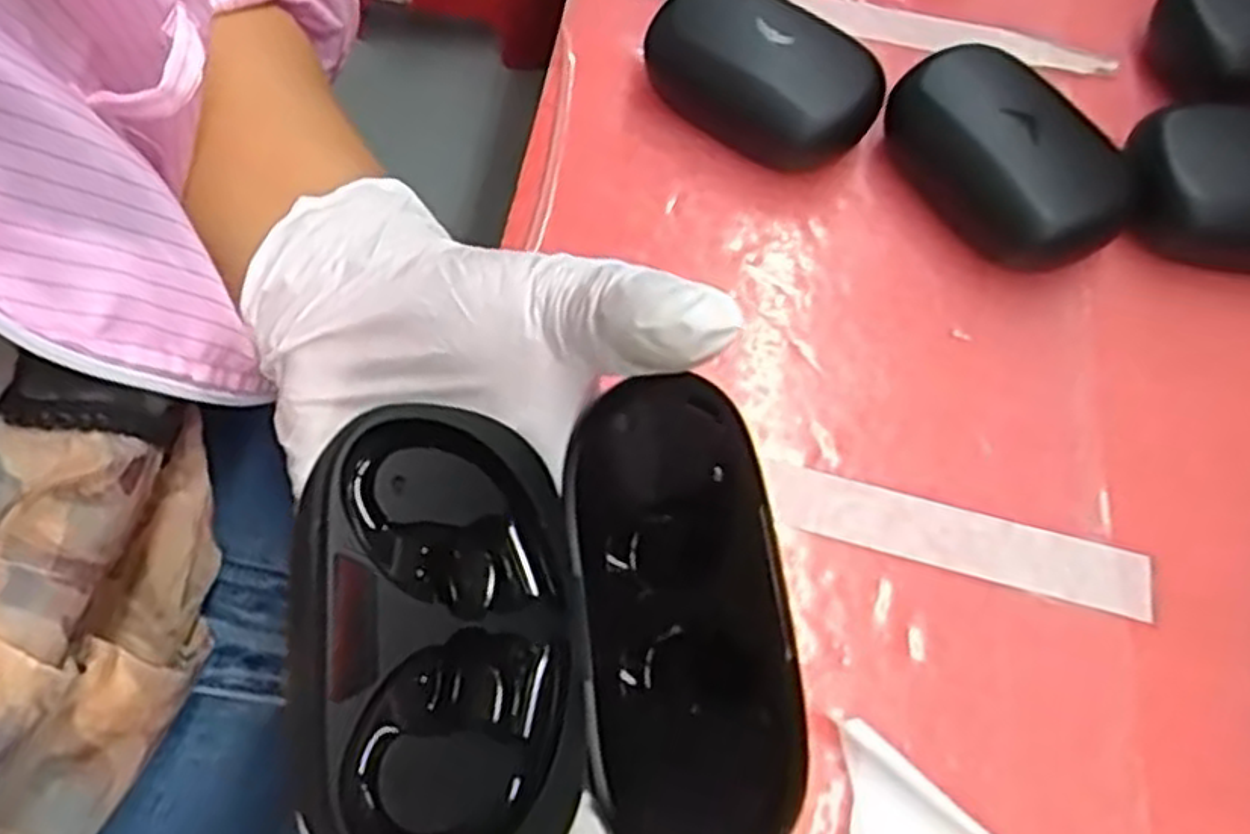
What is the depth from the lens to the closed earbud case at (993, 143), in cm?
33.8
